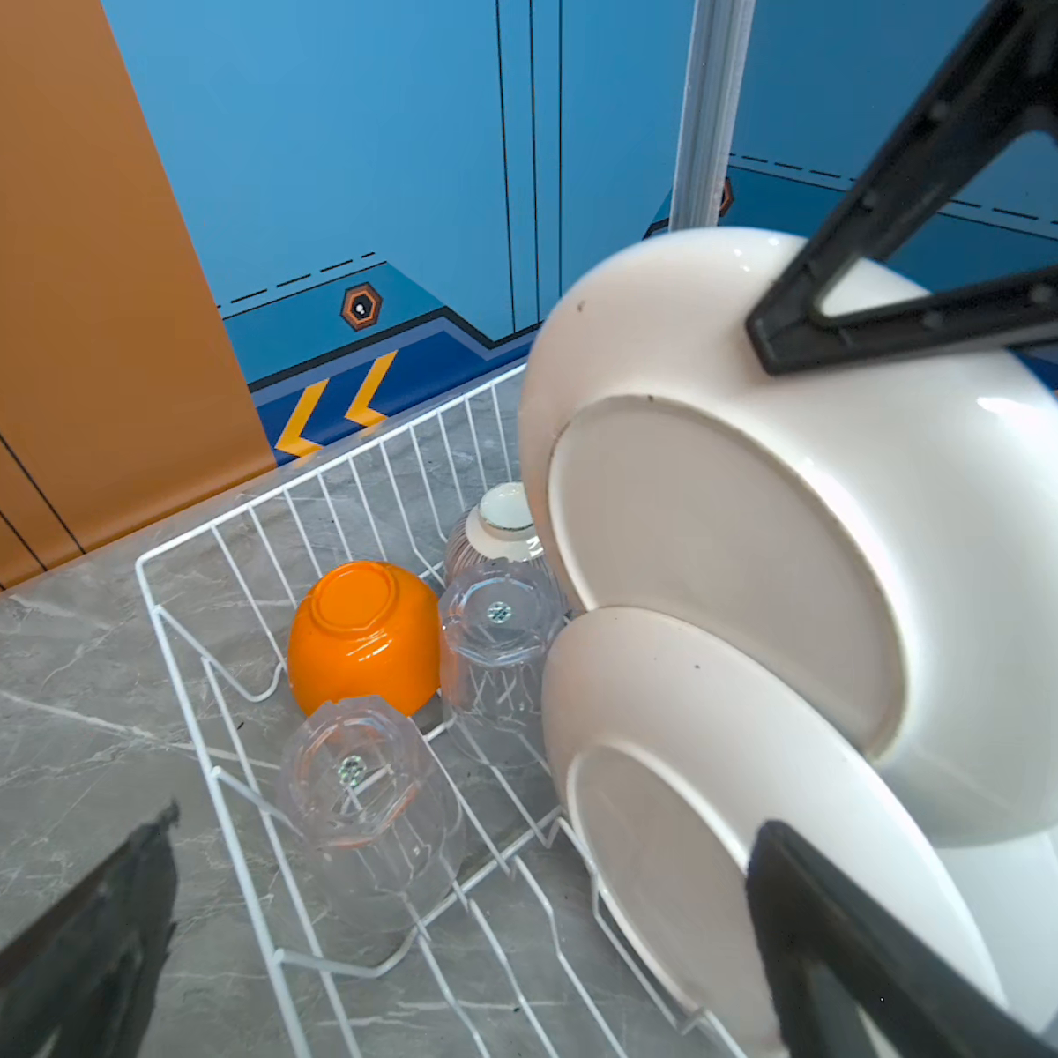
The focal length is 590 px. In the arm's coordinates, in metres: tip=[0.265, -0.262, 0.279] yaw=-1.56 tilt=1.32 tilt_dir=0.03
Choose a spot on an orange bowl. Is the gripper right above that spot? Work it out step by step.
Orange bowl: at (365, 626)
Where the gripper would land: below the picture
Offset right in the picture ≈ -0.070 m
Offset up in the picture ≈ 0.198 m
Picture right, in the arm's axes = (cos(yaw), sin(yaw)) = (cos(-1.56), sin(-1.56)) = (0.011, -1.000)
Picture up, in the arm's axes = (-sin(yaw), cos(yaw)) = (1.000, 0.011)
Move = offset right × picture right + offset up × picture up = -0.070 × (0.011, -1.000) + 0.198 × (1.000, 0.011) = (0.197, 0.072) m
New position = tip + move = (0.265, -0.262) + (0.197, 0.072) = (0.462, -0.190) m
Length of the move = √(0.197² + 0.072²) = 0.210 m
Lined up (within 0.02 m)? 0.210 ≥ 0.02, so no
